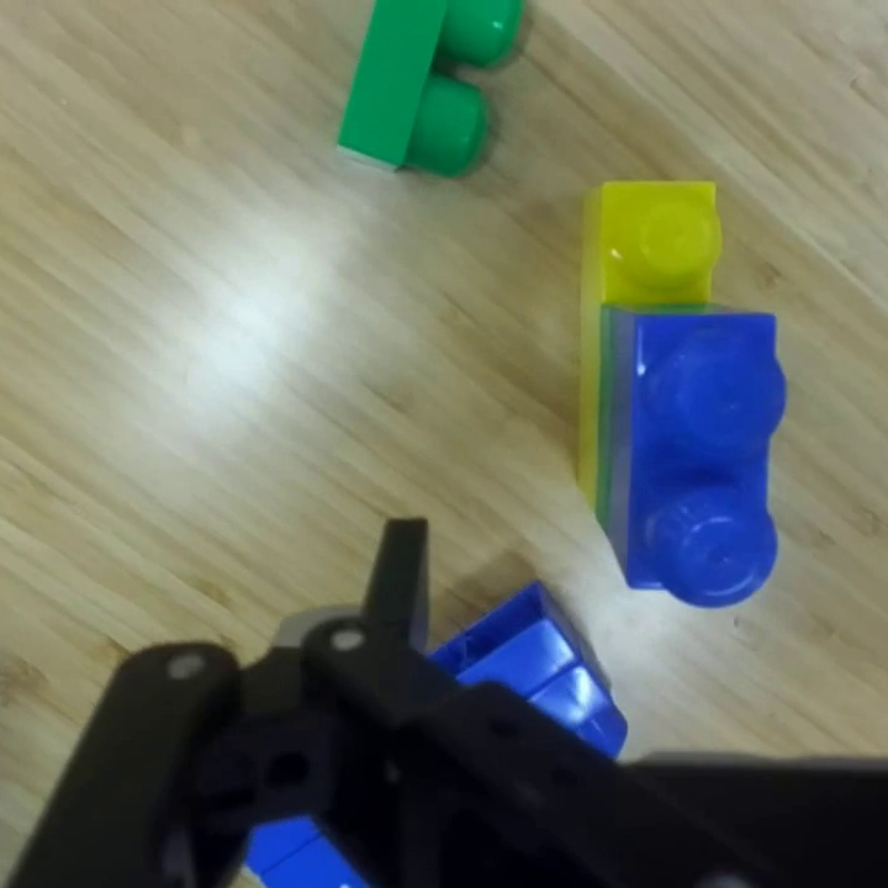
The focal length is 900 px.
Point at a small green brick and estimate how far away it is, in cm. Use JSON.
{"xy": [415, 121], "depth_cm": 25.0}
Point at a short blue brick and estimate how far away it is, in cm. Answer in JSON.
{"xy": [519, 649], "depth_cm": 27.7}
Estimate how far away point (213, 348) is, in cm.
29.1
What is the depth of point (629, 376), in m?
0.208
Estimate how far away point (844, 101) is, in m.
0.281
